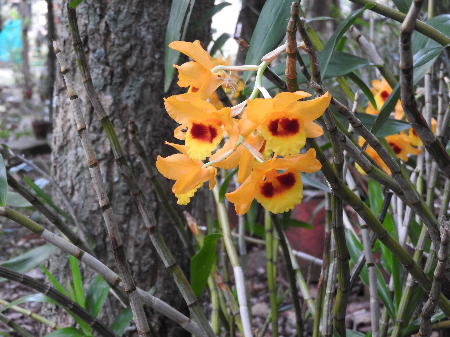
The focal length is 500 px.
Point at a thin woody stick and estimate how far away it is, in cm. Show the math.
Location: (392, 166)
Edge pixels: (314, 83), (439, 241)
Span in pixels = √((439 − 314)² + (241 − 83)²) = 201 px
Real span ≈ 11.9 cm
Distance from the camera = focal length × real span / span in pixels = 500 × 11.9 / 201 = 29.6 cm
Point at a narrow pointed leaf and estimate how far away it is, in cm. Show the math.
Location: (337, 37)
Edge pixels: (319, 65), (368, 3)
Span in pixels = √((368 − 319)² + (65 − 3)²) = 79 px
Real span ≈ 5.0 cm
Distance from the camera = focal length × real span / span in pixels = 500 × 5.0 / 79 = 31.6 cm
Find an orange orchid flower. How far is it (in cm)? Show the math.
Location: (275, 183)
Edge pixels: (235, 205), (317, 160)
Span in pixels = √((317 − 235)² + (205 − 160)²) = 94 px
Real span ≈ 5.3 cm
Distance from the camera = focal length × real span / span in pixels = 500 × 5.3 / 94 = 28.2 cm
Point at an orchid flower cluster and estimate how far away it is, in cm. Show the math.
Location: (244, 132)
Edge pixels: (169, 46), (302, 183)
Span in pixels = √((302 − 169)² + (183 − 46)²) = 191 px
Real span ≈ 10.5 cm
Distance from the camera = focal length × real span / span in pixels = 500 × 10.5 / 191 = 27.5 cm
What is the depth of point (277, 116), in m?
0.258
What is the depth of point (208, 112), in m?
0.264
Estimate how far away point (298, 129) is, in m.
0.259
